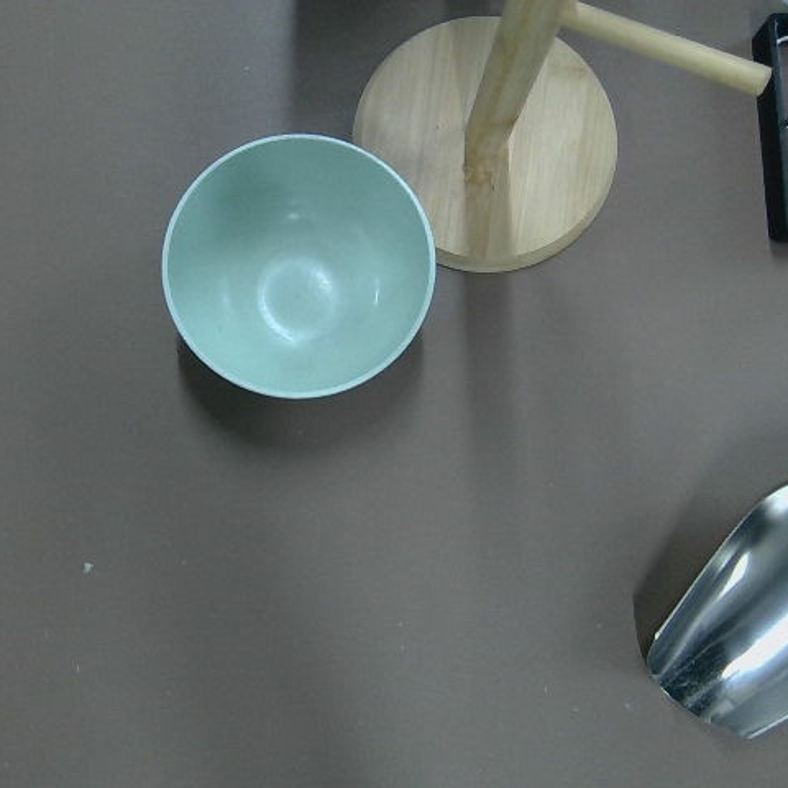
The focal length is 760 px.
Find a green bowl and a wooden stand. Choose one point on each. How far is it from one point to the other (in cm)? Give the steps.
Green bowl: at (299, 250), depth ≈ 42.0 cm
Wooden stand: at (485, 110), depth ≈ 38.0 cm
Difference across the image ≈ 11.4 cm
Depth difference = 42.0 − 38.0 = 4.0 cm
Straight-line distance = √(difference across the image² + depth difference²) = √(11.4² + 4.0²) = 12.1 cm
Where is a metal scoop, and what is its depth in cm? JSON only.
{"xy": [765, 636], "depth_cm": 38.8}
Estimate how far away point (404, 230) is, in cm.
38.9
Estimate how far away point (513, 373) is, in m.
0.42
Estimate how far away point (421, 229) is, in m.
0.38
